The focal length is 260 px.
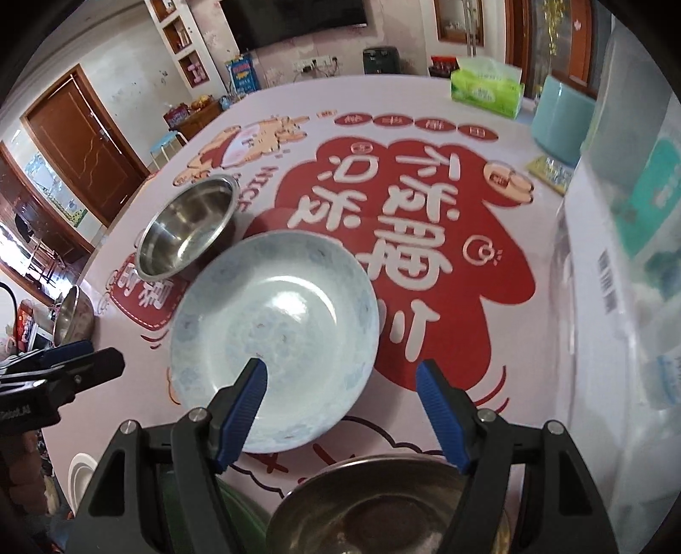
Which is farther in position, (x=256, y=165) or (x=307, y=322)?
(x=256, y=165)

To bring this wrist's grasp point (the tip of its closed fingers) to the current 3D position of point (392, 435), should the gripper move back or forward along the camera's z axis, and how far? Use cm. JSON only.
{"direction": "forward", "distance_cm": 2.5}

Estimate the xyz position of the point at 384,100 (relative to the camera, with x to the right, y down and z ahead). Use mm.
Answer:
(80, -359, 383)

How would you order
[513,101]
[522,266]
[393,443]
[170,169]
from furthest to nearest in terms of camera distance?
1. [170,169]
2. [513,101]
3. [522,266]
4. [393,443]

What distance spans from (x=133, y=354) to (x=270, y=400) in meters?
0.197

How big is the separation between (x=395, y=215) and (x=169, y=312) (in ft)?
0.851

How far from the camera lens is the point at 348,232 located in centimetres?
24.1

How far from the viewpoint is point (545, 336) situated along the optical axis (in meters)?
0.158

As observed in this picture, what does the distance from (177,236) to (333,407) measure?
0.279 m

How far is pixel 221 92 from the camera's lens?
164.9 cm

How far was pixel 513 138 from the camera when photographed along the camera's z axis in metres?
0.278

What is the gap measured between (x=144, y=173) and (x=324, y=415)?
3648 millimetres

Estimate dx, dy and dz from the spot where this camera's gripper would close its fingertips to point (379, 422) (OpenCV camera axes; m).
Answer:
(0.024, 0.049, 0.031)

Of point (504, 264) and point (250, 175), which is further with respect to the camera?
point (250, 175)

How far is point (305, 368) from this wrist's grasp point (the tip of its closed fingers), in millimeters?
63

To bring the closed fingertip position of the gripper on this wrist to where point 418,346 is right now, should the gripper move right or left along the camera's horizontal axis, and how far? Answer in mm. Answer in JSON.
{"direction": "right", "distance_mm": 53}

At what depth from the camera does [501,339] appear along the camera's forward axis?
16.7 centimetres

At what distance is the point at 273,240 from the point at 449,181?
7.72 inches

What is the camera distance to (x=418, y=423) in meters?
0.154

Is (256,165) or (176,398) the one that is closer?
(176,398)

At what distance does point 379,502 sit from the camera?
0.346ft

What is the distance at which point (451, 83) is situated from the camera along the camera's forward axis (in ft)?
1.079

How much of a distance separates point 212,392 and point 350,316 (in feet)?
0.424

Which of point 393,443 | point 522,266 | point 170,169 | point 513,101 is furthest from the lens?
point 170,169

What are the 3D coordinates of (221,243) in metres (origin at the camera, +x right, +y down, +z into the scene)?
(-0.116, -0.049, 0.229)

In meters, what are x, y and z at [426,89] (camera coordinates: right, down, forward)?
(0.175, -0.423, 0.395)

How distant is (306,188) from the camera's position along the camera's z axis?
28.6 centimetres
